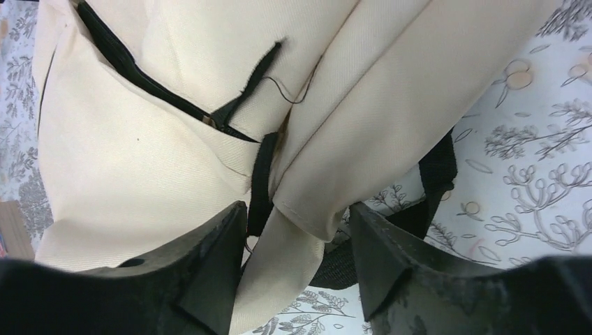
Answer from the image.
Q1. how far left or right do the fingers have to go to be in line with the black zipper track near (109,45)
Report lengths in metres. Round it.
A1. 0.15 left

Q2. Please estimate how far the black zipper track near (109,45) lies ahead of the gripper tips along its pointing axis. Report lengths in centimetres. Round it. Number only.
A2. 14

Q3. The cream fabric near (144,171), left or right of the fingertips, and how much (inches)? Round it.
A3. 4 left

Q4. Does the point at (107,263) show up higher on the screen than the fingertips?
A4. No

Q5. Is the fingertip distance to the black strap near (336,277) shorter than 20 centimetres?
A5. Yes

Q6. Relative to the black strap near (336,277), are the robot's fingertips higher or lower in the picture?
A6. Higher

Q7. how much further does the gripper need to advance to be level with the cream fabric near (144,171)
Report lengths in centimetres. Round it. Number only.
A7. 6

